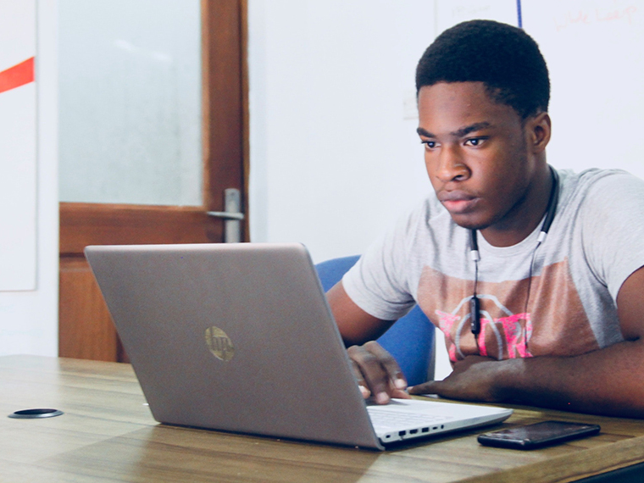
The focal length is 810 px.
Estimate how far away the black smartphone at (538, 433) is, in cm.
73.2
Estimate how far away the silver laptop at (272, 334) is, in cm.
75.3
